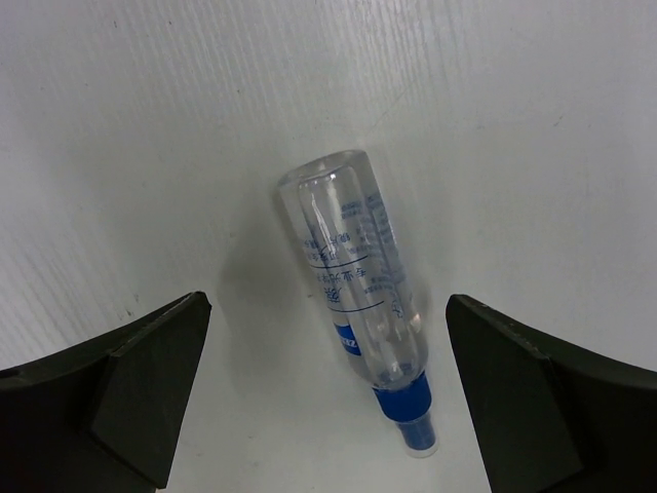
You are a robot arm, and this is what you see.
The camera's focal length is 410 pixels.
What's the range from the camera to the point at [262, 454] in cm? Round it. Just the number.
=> 19
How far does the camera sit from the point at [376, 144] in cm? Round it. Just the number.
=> 15
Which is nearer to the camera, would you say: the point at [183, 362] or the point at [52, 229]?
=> point at [183, 362]
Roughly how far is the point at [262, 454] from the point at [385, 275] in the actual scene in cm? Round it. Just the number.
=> 11
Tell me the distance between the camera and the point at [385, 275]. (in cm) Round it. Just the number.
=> 14
